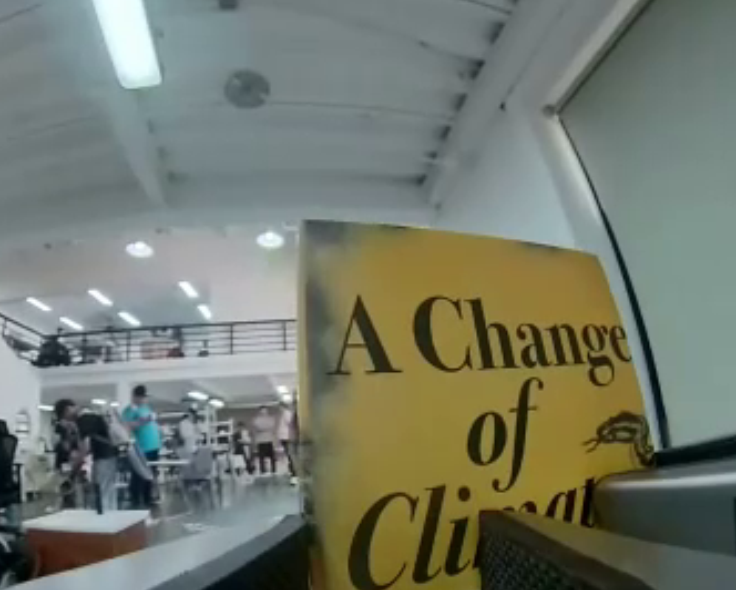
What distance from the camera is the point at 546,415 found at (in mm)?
114

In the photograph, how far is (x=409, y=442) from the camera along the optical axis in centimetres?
10.5

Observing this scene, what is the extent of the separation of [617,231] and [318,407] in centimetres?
157.2

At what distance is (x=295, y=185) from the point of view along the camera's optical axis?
7.636 feet

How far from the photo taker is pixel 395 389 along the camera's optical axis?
0.112 m

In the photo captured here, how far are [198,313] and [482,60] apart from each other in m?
4.096

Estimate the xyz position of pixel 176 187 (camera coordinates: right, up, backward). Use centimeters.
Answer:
(-129.7, 75.7, -213.5)

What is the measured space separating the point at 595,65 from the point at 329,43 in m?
1.228

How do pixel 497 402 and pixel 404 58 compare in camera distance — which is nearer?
pixel 497 402

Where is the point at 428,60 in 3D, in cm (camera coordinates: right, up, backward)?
(29.6, 123.9, -160.4)

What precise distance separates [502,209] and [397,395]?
180.0 cm

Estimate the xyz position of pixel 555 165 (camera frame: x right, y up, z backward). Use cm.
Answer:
(82.8, 61.1, -136.6)

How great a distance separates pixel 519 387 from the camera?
0.118 meters

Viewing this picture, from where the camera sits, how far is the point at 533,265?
0.462 ft

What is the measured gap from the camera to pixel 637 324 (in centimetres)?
110.4

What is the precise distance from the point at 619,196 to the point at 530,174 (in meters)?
0.412

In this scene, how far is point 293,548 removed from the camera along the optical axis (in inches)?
3.33

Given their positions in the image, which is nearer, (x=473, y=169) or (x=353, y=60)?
(x=353, y=60)

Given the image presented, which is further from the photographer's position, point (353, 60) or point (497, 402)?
point (353, 60)

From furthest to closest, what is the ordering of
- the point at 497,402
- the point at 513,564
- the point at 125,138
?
the point at 125,138 > the point at 497,402 > the point at 513,564

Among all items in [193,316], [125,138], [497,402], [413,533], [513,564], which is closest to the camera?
[513,564]

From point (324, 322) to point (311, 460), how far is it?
0.047 metres

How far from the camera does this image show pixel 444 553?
0.302ft
